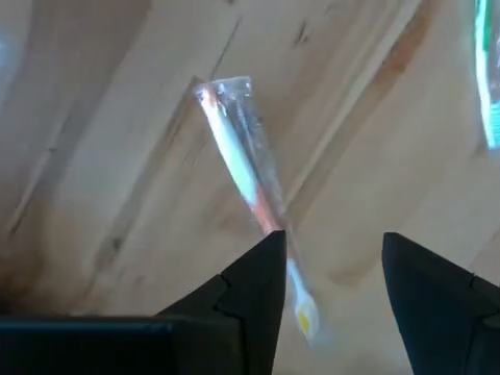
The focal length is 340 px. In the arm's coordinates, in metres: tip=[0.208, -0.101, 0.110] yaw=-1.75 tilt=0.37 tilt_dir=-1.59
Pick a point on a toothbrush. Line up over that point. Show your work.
Toothbrush: pixel (240, 166)
Where the gripper would land: (256, 175)
Offset right in the picture ≈ -0.010 m
Offset up in the picture ≈ 0.007 m
Picture right, in the arm's axes = (cos(yaw), sin(yaw)) = (cos(-1.75), sin(-1.75)) = (-0.178, -0.984)
Picture up, in the arm's axes = (-sin(yaw), cos(yaw)) = (0.984, -0.178)
Move = offset right × picture right + offset up × picture up = -0.010 × (-0.178, -0.984) + 0.007 × (0.984, -0.178) = (0.009, 0.009) m
Target = tip + move = (0.208, -0.101) + (0.009, 0.009) = (0.217, -0.092) m
Length of the move = √(0.009² + 0.009²) = 0.013 m
Lined up before moving (within 0.02 m)? 0.013 < 0.02, so yes
